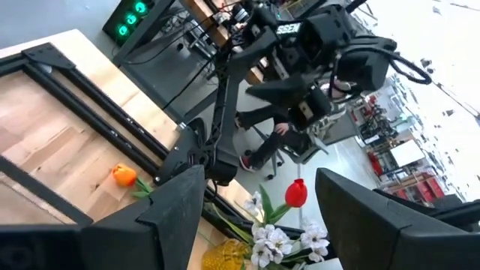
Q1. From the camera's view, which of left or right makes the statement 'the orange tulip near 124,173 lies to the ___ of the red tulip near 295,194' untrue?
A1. Right.

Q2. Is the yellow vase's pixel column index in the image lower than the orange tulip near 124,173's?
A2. No.

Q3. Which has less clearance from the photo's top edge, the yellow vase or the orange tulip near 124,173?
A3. The orange tulip.

